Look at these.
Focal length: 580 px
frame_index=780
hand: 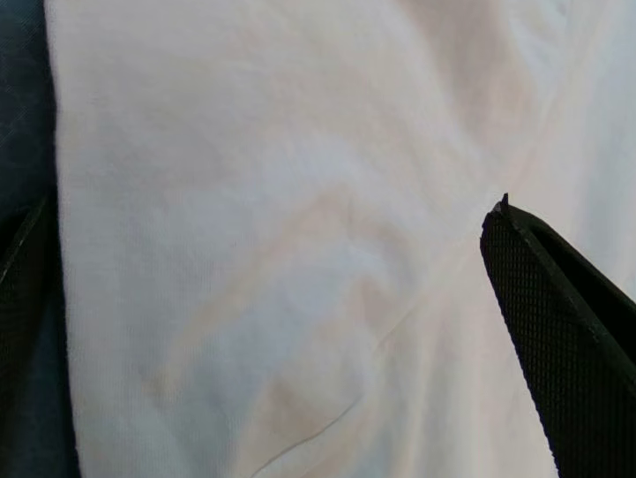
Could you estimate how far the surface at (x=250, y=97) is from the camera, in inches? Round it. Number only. 5
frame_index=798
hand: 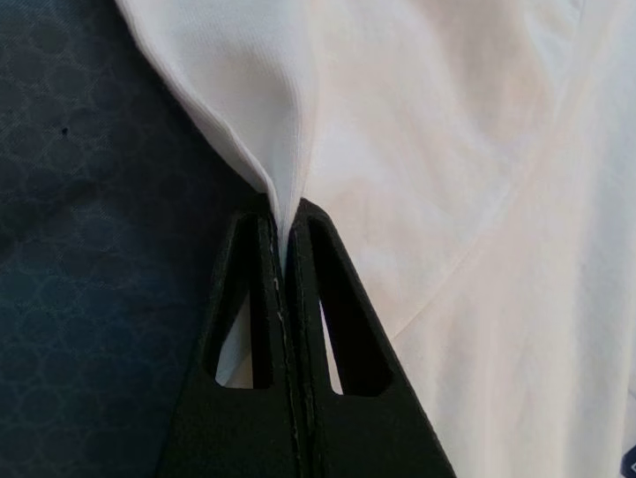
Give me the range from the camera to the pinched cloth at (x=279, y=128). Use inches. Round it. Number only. 5
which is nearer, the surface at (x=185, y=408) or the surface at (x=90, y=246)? surface at (x=185, y=408)
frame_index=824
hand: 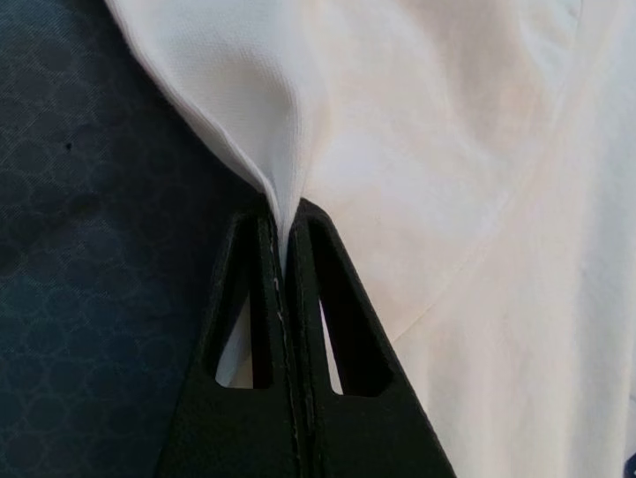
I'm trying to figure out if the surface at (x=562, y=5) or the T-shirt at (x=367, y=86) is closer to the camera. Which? T-shirt at (x=367, y=86)
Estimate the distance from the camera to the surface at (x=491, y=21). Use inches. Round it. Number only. 7
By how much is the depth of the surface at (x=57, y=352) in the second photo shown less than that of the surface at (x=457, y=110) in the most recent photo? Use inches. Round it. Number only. 3
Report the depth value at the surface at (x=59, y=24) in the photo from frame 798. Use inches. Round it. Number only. 4
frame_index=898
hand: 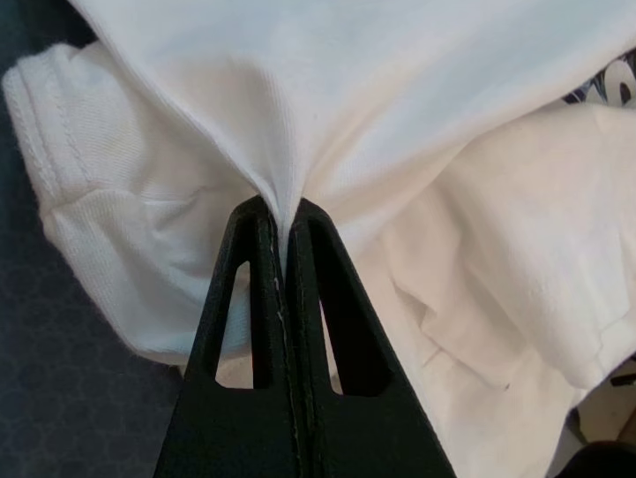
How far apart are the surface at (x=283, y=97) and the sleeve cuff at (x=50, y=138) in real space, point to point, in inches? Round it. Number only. 2
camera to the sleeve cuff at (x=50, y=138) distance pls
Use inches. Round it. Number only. 5
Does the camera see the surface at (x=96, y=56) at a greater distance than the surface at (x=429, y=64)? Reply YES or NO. NO
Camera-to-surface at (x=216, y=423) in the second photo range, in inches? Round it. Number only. 3
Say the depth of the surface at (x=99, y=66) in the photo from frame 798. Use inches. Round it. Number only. 4
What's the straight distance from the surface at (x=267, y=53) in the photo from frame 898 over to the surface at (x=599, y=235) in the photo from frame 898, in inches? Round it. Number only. 5
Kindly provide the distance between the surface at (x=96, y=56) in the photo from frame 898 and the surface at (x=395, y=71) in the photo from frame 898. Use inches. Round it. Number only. 3
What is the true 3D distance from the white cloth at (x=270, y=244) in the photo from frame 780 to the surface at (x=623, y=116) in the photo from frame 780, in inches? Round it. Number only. 7
